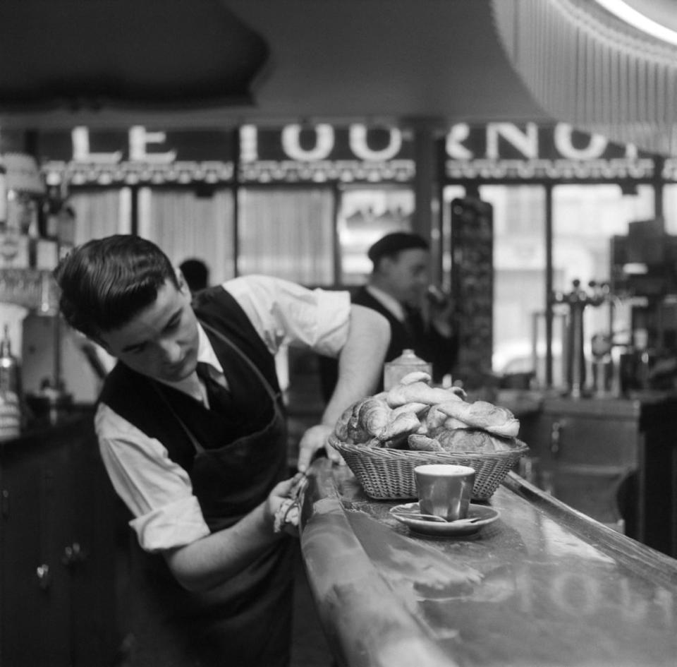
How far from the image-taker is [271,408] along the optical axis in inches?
89.2

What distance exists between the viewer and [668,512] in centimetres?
444

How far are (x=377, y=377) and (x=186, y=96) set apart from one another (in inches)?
215

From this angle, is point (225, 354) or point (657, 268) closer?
point (225, 354)

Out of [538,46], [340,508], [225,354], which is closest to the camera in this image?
[340,508]

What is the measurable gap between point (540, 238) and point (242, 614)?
22.5ft

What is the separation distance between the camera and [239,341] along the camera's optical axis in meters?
2.21

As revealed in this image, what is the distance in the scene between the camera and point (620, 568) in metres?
1.02

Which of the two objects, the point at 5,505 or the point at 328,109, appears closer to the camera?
the point at 5,505

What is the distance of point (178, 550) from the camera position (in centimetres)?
194

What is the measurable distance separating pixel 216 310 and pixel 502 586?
141 centimetres

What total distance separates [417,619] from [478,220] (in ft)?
24.5

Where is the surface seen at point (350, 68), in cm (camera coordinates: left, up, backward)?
(-9, 197, -661)

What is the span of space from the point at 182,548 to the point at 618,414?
2689 millimetres

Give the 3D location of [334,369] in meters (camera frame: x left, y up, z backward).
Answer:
(0.02, -0.15, -3.74)

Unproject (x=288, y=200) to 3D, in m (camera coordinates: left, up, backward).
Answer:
(0.49, 1.29, -8.66)

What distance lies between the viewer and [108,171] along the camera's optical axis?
340 inches

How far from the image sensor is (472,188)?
8.51 metres

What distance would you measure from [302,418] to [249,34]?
2.67 meters

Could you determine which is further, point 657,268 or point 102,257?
point 657,268

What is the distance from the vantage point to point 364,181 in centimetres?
858

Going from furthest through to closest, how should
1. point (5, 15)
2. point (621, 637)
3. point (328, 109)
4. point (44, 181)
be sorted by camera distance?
1. point (328, 109)
2. point (5, 15)
3. point (44, 181)
4. point (621, 637)

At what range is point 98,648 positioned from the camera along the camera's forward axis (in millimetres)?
3719
